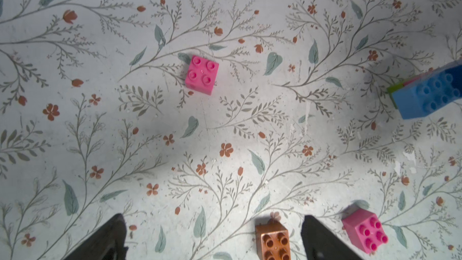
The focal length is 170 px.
In the wrist camera view, aligning the jaws with the pink brick located at (365, 235) takes a move of 16.5 cm to the right and 10.0 cm down.
Right now, the orange brick located at (273, 243) is 11.9 cm from the gripper tips.
To be level with the pink brick located at (365, 235), the gripper must still advance 5.8 cm.
